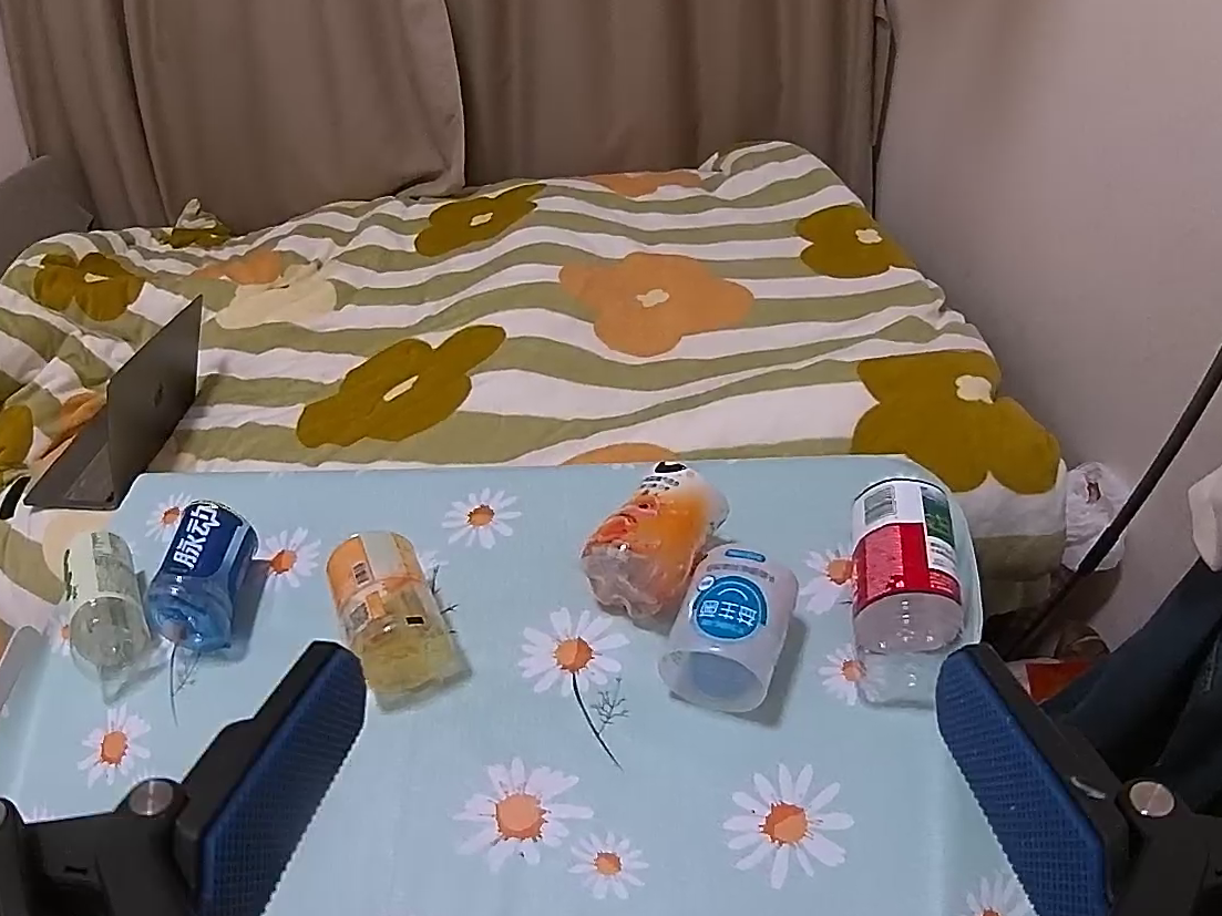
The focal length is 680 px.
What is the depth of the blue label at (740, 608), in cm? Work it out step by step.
Actual span ≈ 3.8 cm
Endpoints: (692, 608), (767, 608)
Span in the image = 767 - 692 = 75 px
Distance = focal length · actual span / span in the image = 680 · 3.8 / 75 = 34.5 cm
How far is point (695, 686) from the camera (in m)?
0.346
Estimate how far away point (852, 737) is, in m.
0.338
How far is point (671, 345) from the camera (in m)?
0.957
